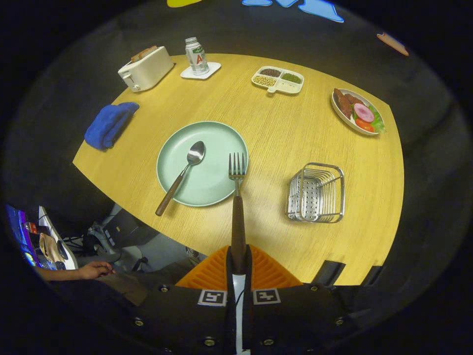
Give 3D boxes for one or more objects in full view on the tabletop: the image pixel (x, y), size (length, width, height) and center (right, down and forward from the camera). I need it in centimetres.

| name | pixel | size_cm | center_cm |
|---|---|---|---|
| metal wire basket | [317, 192] | [14.8, 14.2, 8.8] | [16.9, 2.0, 27.5] |
| light green plate | [207, 183] | [22.7, 20.5, 1.7] | [-8.4, -4.8, 35.5] |

